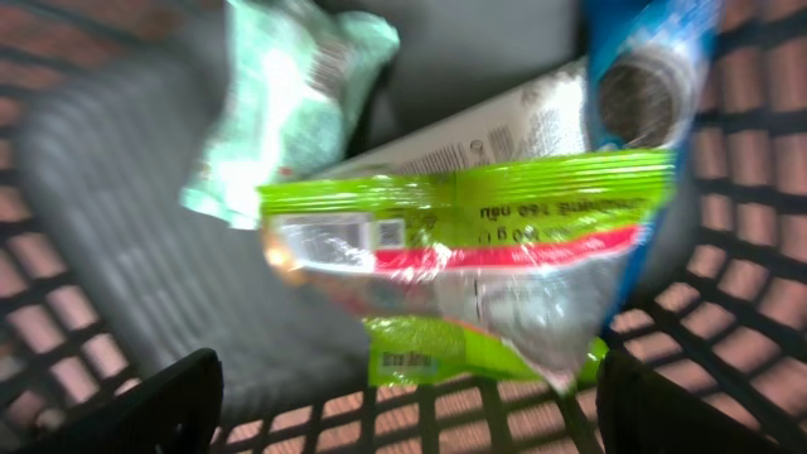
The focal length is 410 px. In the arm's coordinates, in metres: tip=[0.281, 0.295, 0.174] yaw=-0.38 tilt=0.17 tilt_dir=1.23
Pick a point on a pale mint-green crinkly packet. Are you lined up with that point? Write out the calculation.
Pale mint-green crinkly packet: pixel (309, 56)
Going straight down, the gripper lands at: (403, 263)
Gap right in the image ≈ -0.044 m
Gap up in the image ≈ 0.083 m
Image right, in the arm's axes = (cos(yaw), sin(yaw)) = (cos(-0.38), sin(-0.38)) = (0.929, -0.371)
Image up, in the arm's axes = (-sin(yaw), cos(yaw)) = (0.371, 0.929)
Move = gap right × image right + gap up × image up = -0.044 × (0.929, -0.371) + 0.083 × (0.371, 0.929) = (-0.010, 0.093) m
Target = tip + move = (0.281, 0.295) + (-0.010, 0.093) = (0.271, 0.388) m
Distance to move = √((-0.010)² + 0.093²) = 0.094 m
Lined up (within 0.02 m)? 0.094 ≥ 0.02, so no
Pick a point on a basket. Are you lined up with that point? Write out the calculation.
Basket: pixel (719, 329)
Going straight down, the gripper lands at: (403, 263)
Gap right in the image ≈ 0.154 m
Gap up in the image ≈ -0.042 m
Image right, in the arm's axes = (cos(yaw), sin(yaw)) = (cos(-0.38), sin(-0.38)) = (0.929, -0.371)
Image up, in the arm's axes = (-sin(yaw), cos(yaw)) = (0.371, 0.929)
Move = gap right × image right + gap up × image up = 0.154 × (0.929, -0.371) + (-0.042) × (0.371, 0.929) = (0.127, -0.096) m
Target = tip + move = (0.281, 0.295) + (0.127, -0.096) = (0.408, 0.199) m
Distance to move = √(0.127² + (-0.096)²) = 0.159 m
Lined up (within 0.02 m)? 0.159 ≥ 0.02, so no
